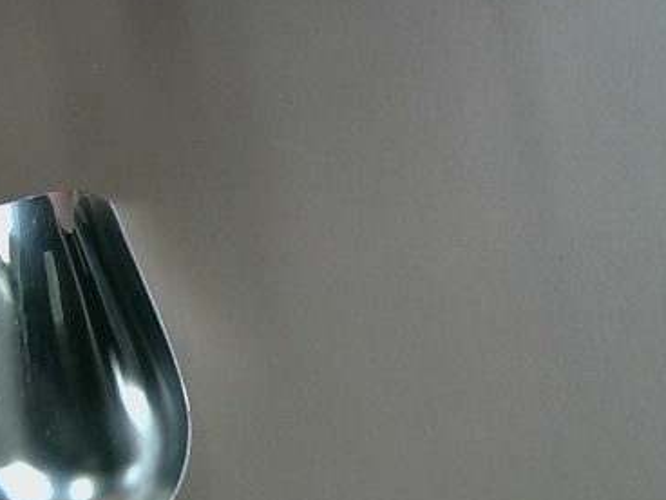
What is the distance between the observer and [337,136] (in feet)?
1.17

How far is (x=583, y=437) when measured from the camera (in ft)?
1.18

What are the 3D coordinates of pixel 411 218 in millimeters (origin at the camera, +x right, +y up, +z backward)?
(33, 13, -358)

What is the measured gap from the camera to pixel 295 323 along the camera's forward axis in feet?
1.16

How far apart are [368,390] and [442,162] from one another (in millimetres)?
102

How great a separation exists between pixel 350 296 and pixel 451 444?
0.07 meters

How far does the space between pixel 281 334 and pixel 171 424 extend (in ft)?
0.20

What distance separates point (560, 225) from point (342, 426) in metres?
0.12

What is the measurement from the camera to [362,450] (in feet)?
1.16

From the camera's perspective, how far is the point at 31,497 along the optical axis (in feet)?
1.05

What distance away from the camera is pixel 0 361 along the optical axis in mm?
328

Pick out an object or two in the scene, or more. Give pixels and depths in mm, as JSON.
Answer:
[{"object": "metal scoop", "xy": [62, 383], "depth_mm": 331}]

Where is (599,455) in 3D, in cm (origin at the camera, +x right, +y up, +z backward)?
(11.2, -8.6, -36.1)

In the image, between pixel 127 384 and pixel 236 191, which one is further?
pixel 236 191

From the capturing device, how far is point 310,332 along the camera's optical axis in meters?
0.35

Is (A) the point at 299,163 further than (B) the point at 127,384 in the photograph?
Yes

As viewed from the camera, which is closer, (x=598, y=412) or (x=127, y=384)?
(x=127, y=384)

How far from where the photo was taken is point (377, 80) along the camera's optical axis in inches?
14.09
